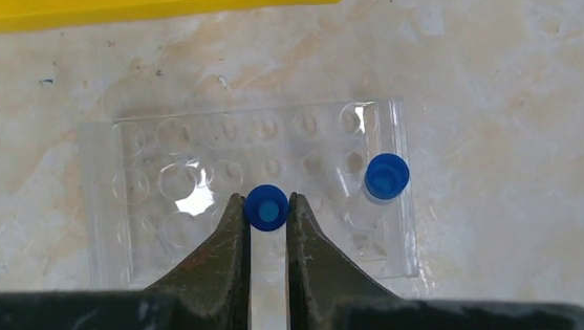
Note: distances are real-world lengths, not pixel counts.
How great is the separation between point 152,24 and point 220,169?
0.251 feet

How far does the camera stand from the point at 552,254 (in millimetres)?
225

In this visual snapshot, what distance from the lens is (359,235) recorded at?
0.221 metres

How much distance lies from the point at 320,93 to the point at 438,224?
0.086 metres

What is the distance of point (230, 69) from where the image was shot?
21.5 centimetres

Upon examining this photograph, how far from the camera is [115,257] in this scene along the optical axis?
217mm

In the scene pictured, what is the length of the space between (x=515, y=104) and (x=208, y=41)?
6.01 inches

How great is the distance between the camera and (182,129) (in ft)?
0.707

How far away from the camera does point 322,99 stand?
0.217 meters

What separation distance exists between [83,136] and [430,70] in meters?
0.170

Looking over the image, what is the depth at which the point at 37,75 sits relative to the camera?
8.34 inches

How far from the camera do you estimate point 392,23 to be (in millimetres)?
217

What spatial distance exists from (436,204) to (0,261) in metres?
0.211

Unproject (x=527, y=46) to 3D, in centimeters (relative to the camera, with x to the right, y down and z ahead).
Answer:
(11.6, -5.8, 22.0)

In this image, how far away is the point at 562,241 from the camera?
0.739 ft

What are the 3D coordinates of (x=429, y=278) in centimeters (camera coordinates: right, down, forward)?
(6.7, 5.5, 22.4)

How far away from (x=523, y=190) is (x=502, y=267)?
3.9 cm

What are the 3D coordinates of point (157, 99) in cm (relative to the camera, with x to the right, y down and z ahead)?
(-6.4, -3.2, 21.4)
